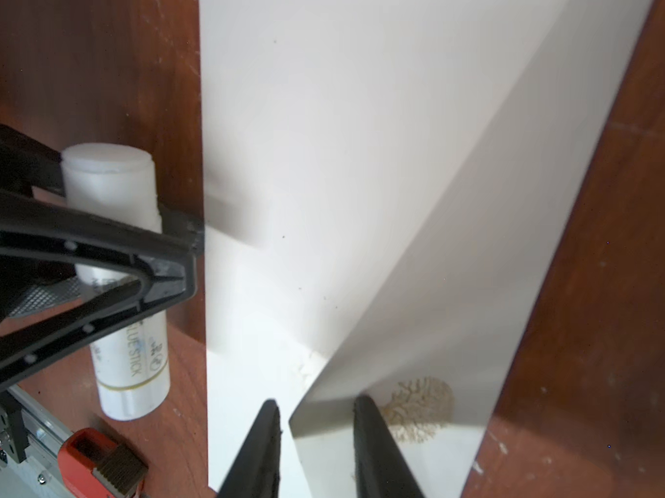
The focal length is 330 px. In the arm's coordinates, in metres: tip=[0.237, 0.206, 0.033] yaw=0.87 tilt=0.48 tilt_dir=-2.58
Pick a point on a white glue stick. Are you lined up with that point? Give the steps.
White glue stick: pixel (109, 176)
Spot straight below the gripper: (342, 364)
Gap right in the picture ≈ -0.058 m
Gap up in the picture ≈ 0.062 m
Picture right, in the arm's axes = (cos(yaw), sin(yaw)) = (cos(0.87), sin(0.87)) = (0.645, 0.764)
Picture up, in the arm's axes = (-sin(yaw), cos(yaw)) = (-0.764, 0.645)
Move = gap right × picture right + gap up × picture up = -0.058 × (0.645, 0.764) + 0.062 × (-0.764, 0.645) = (-0.085, -0.004) m
Target = tip + move = (0.237, 0.206) + (-0.085, -0.004) = (0.152, 0.202) m
Length of the move = √((-0.085)² + (-0.004)²) = 0.085 m
Lined up (within 0.02 m)? 0.085 ≥ 0.02, so no
